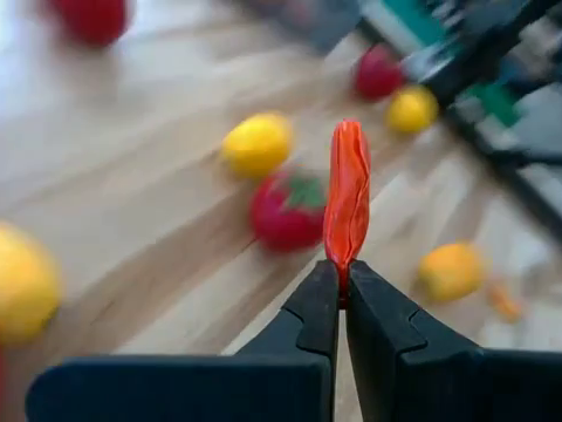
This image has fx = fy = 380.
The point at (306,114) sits 45 cm from the camera.
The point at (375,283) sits 9 cm from the camera.
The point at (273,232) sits 27 cm from the camera.
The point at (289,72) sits 48 cm from the camera.
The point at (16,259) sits 19 cm from the camera.
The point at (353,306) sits 8 cm from the camera.
